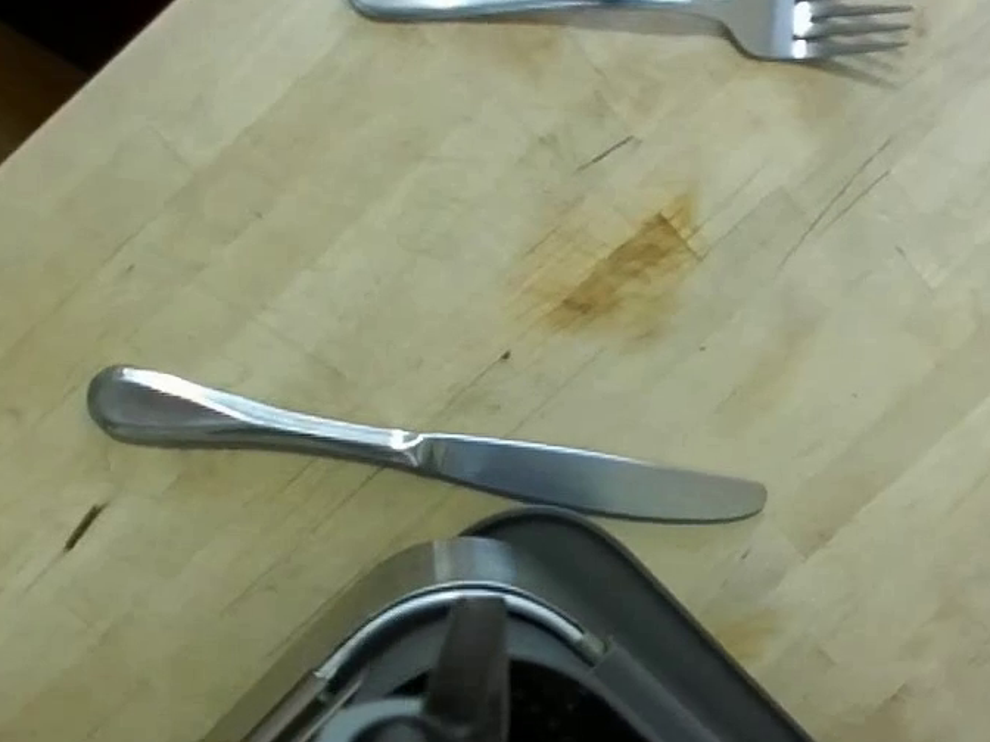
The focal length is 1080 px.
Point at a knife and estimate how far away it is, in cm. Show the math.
Position in the image: (420, 451)
Opposite edges: (87, 398), (764, 505)
Apparent span = sqrt((764 - 87)^2 + (505 - 398)^2) = 685 px
True span ≈ 25.0 cm
Depth = focal length * true span / apparent span = 1080 * 25.0 / 685 = 39.4 cm
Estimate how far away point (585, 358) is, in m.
0.402
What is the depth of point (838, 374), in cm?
41.5
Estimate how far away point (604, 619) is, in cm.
36.4
